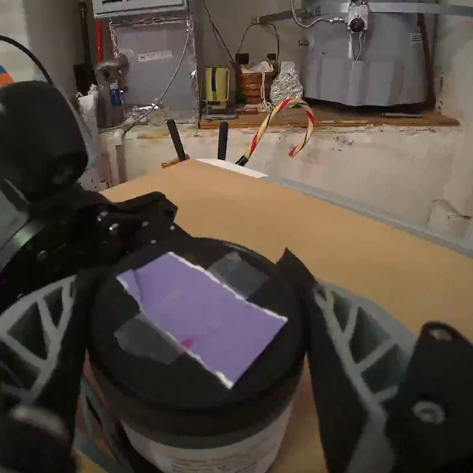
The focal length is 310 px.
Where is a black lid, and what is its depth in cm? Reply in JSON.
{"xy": [148, 390], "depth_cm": 7.3}
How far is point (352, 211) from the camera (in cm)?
28.5
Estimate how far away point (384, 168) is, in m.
1.29
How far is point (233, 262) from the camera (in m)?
0.10
